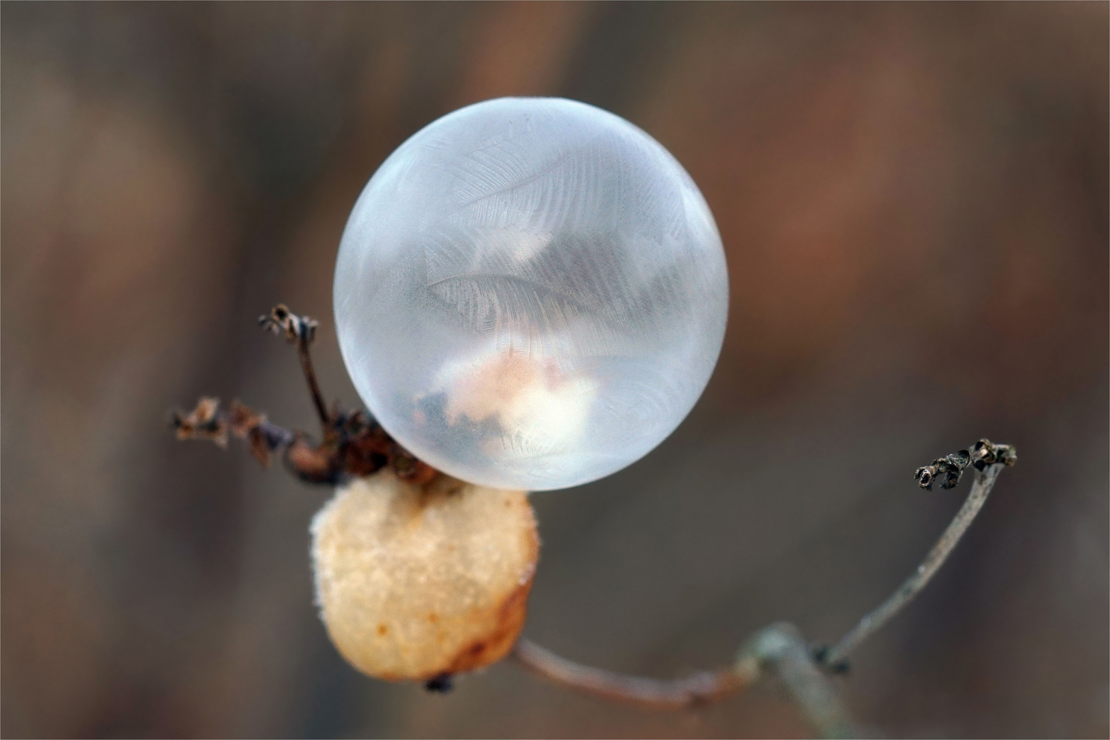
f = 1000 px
**Question:** Could you estimate how far the fuzzy seed pod is from the camera?
**Answer:** approx. 5.5 centimeters

**Question:** What's the distance between point [338, 424] and the fuzzy seed pod at [423, 575]?
**Answer:** approx. 1.0 centimeters

**Question:** Estimate the distance from the camera to point [405, 249].
**Answer:** approx. 4.6 centimeters

**Question:** distance from camera to point [443, 307]?
**Answer:** approx. 4.5 centimeters

**Question:** Is point [338, 424] nearer than 3.7 centimeters to the camera or not?
**Answer:** no

